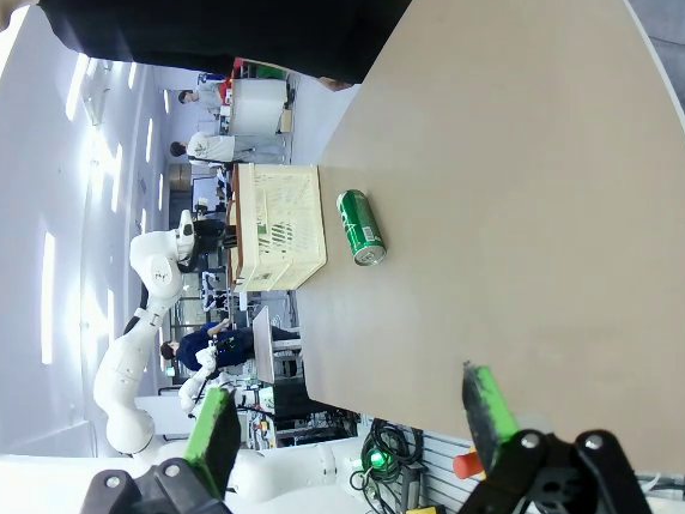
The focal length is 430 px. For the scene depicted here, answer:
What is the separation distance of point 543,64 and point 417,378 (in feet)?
1.424

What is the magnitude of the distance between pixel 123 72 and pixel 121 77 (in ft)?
0.269

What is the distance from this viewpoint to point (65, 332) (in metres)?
3.481

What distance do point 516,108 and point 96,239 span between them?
16.691 ft

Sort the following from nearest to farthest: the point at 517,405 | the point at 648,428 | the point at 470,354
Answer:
the point at 648,428 → the point at 517,405 → the point at 470,354

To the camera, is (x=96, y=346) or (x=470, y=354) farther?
(x=96, y=346)

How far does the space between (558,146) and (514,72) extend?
0.335 ft

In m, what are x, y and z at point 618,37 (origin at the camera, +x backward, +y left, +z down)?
(-0.264, -0.215, -0.175)

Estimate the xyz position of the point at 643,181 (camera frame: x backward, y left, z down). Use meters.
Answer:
(-0.261, -0.219, -0.057)

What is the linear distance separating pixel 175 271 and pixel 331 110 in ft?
11.260

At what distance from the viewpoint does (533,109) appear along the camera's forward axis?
0.369 metres

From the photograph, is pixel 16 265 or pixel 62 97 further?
pixel 62 97

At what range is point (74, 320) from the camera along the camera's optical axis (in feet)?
12.375

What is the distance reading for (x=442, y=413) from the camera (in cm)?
52.6

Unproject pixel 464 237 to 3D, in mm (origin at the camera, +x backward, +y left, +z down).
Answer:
(-486, -139, -22)

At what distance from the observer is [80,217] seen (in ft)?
13.735

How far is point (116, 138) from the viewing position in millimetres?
4979

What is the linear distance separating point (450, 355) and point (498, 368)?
9.3 centimetres

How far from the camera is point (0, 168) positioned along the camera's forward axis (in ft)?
8.017

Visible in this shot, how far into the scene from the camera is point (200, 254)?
3.618 ft

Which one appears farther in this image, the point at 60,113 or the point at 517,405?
the point at 60,113

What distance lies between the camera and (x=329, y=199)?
38.21 inches

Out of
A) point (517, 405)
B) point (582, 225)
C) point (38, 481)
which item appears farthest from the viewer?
point (38, 481)
